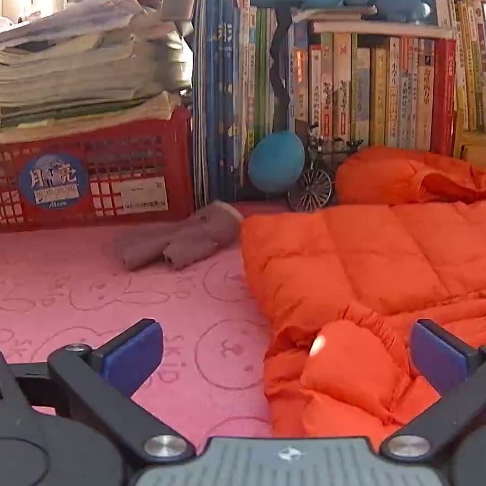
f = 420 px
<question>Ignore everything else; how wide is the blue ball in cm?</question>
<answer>6.7 cm.</answer>
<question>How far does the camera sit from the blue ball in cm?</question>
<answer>49.1 cm.</answer>
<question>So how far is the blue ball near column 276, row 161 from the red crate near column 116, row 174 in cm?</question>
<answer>19.9 cm.</answer>
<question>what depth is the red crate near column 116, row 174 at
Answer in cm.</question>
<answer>47.8 cm.</answer>
